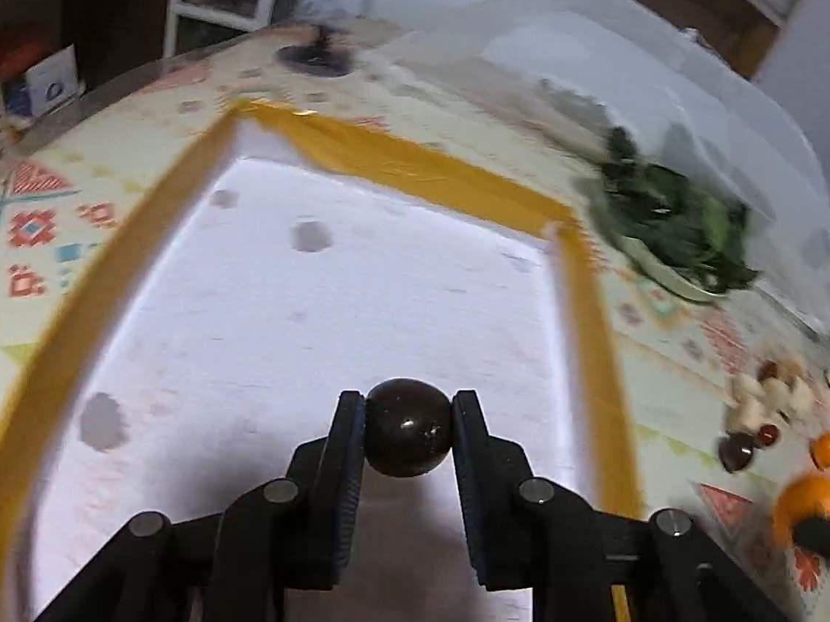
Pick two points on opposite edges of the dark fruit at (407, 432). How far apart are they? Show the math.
Physical size ≈ 2.7 cm
Opposite edges: (406, 476), (410, 379)
Apparent size = √((410 - 406)² + (476 - 379)²) = 97 px
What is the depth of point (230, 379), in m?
0.17
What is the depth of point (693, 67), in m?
0.43
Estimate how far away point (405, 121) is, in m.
0.38
